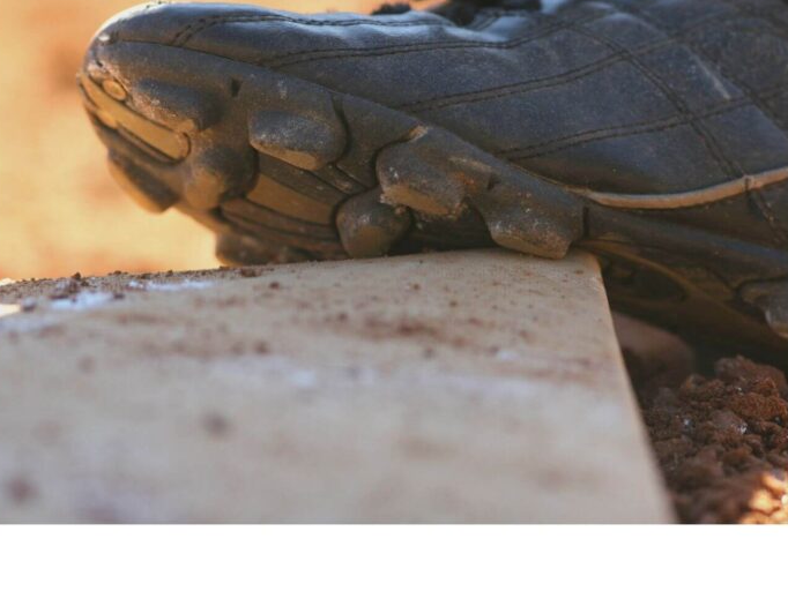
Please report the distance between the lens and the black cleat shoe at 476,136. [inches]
Around 12in.
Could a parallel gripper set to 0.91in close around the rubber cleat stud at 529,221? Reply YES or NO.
YES
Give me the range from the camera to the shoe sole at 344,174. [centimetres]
Looks like 31cm.
